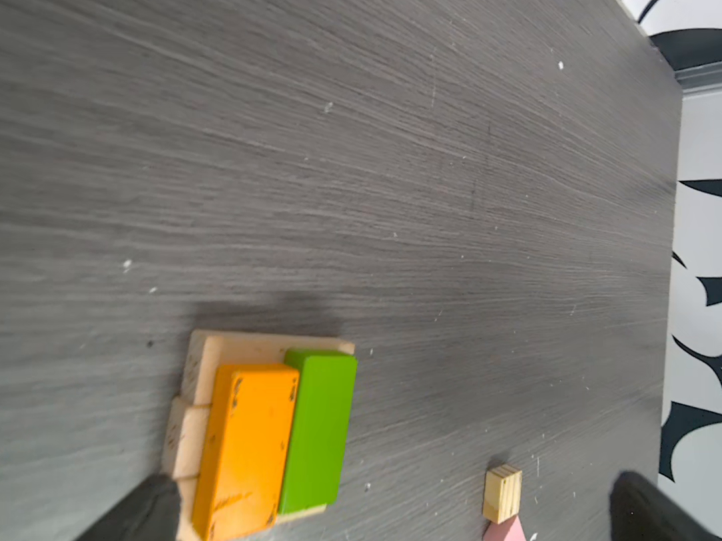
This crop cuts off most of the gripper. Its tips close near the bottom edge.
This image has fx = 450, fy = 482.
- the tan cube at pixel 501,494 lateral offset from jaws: 86 mm to the right
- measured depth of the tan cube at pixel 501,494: 323 mm
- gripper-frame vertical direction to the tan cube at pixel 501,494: down
